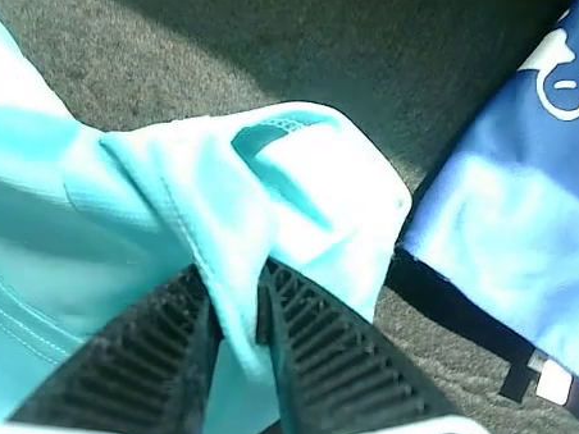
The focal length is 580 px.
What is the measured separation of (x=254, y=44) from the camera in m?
0.258

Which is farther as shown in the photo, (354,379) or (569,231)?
(569,231)

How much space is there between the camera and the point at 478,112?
27.7 centimetres

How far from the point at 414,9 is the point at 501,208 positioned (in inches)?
3.94

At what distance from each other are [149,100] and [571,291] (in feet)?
0.676

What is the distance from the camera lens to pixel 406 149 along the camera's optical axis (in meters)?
0.275

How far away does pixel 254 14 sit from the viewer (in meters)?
0.256

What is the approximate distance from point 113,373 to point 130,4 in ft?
0.644

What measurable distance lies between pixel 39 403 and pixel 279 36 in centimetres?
20.7

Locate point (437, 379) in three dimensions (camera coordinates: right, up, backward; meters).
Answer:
(0.073, -0.080, -0.293)

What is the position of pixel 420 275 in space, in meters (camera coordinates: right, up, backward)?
(0.064, -0.029, -0.284)

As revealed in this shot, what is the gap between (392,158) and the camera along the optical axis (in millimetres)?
275

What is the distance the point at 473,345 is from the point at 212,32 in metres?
0.197

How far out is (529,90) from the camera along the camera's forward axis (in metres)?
0.258

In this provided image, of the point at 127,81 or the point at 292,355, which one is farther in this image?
the point at 127,81

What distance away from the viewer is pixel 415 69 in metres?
0.271

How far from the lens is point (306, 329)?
0.110 metres

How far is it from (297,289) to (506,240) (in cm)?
15.7

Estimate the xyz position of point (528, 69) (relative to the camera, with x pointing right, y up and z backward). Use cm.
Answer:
(10.9, 6.7, -26.2)

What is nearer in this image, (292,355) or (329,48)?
(292,355)

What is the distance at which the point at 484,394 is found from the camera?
29.7 cm
